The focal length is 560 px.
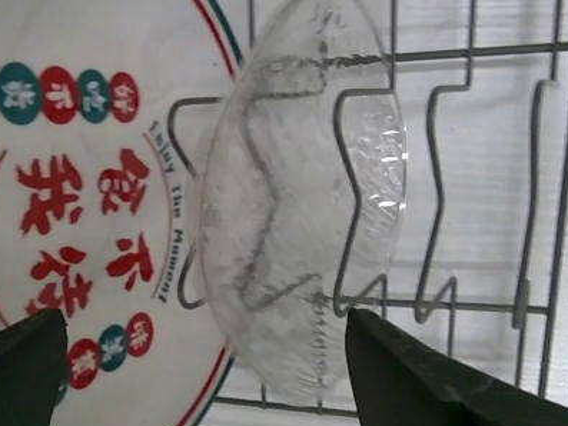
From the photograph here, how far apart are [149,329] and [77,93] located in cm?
10.0

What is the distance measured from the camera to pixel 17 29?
16.1cm

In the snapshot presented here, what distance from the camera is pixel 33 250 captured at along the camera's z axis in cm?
17.3

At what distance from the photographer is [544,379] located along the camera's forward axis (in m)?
0.278

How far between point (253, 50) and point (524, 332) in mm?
187

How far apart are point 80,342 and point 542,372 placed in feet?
0.715

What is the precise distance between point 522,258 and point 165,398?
0.175 metres

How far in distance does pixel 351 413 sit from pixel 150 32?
217 mm

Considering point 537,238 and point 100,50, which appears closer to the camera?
point 100,50

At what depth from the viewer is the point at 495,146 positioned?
0.871 feet

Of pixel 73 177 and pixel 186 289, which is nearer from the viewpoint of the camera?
pixel 73 177

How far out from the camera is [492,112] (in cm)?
26.3

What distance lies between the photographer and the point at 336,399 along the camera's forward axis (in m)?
0.302

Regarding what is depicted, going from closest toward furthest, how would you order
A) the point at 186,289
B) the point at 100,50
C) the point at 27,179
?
the point at 27,179 → the point at 100,50 → the point at 186,289

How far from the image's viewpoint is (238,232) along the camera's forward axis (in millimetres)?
290

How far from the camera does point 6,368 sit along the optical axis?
0.104m

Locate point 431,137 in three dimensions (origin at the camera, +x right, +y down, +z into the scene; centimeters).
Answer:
(6.7, -3.4, 26.9)

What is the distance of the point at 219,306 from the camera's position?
29.5 cm

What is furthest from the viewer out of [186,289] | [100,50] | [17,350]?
[186,289]

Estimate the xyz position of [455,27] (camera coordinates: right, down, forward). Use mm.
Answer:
(74, -80, 259)

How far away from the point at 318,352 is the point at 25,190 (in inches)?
7.19

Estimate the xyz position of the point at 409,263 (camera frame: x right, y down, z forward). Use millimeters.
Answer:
(61, 25, 281)

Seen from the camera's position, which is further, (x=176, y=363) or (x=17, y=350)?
(x=176, y=363)
